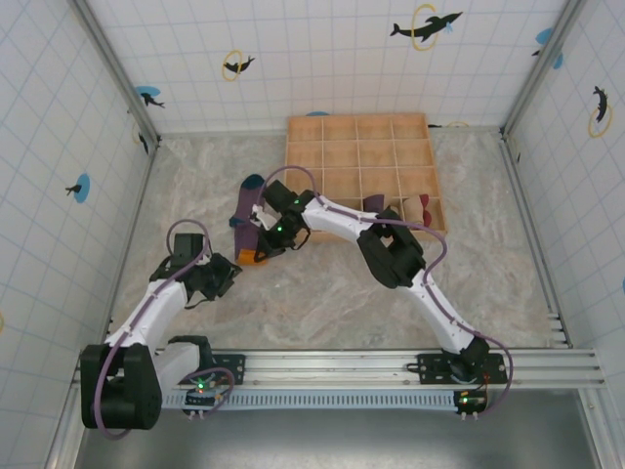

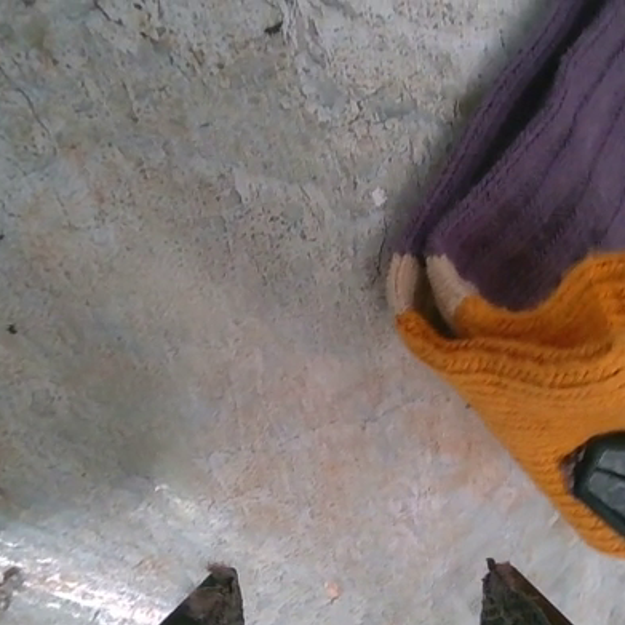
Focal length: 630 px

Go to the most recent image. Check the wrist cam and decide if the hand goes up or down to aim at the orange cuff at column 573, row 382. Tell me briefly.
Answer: That's a move up.
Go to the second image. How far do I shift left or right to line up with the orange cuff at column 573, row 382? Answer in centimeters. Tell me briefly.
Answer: Around 3.6 centimeters right.
